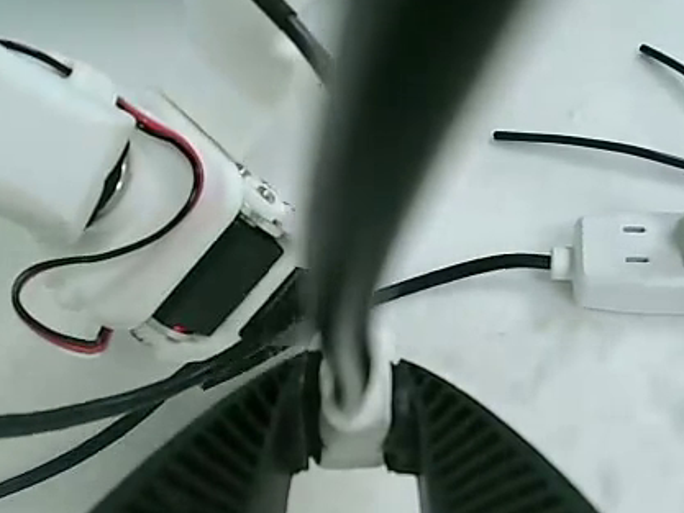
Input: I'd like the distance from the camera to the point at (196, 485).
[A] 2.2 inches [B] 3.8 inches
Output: [B] 3.8 inches
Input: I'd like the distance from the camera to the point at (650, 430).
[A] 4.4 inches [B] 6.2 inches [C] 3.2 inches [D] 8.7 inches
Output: [D] 8.7 inches
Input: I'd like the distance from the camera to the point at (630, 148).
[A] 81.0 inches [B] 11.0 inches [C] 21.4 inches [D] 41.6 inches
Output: [B] 11.0 inches
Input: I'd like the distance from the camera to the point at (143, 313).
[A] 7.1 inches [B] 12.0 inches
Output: [A] 7.1 inches
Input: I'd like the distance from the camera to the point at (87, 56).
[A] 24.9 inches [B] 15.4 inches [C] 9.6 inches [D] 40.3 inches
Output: [B] 15.4 inches
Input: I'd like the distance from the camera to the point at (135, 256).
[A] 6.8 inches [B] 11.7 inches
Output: [A] 6.8 inches
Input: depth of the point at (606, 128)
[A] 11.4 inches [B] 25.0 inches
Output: [A] 11.4 inches
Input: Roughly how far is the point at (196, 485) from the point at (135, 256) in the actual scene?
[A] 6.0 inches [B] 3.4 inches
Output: [B] 3.4 inches
